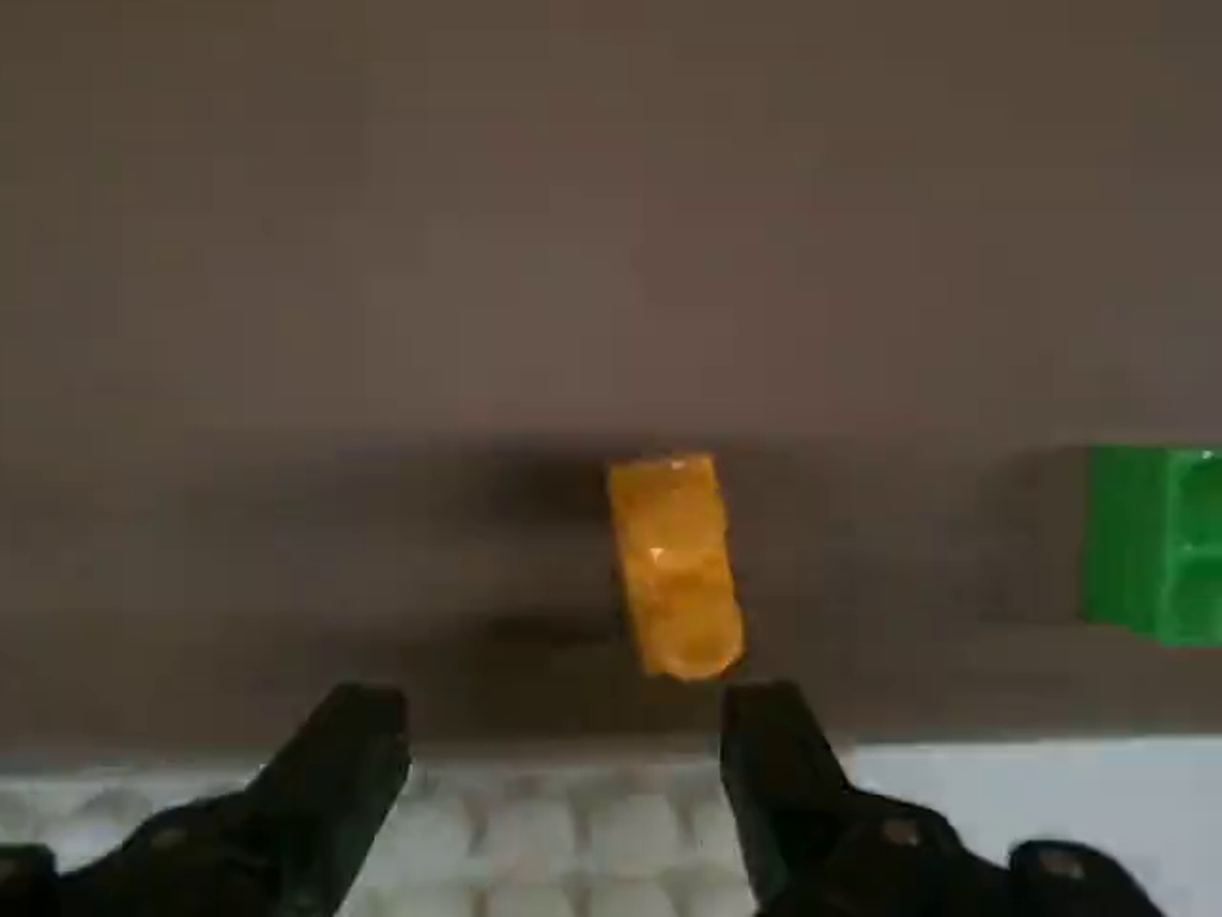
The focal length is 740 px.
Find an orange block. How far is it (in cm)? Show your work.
Pixel: (674, 560)
Edges: (660, 456), (694, 681)
Size in the image = √((694 − 660)² + (681 − 456)²) = 228 px
True size ≈ 6.5 cm
Distance from the camera = focal length × true size / size in the image = 740 × 6.5 / 228 = 21.1 cm
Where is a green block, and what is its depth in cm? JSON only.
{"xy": [1152, 539], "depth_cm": 23.7}
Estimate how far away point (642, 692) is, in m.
0.258
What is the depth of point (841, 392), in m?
0.255
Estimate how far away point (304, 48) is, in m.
0.233
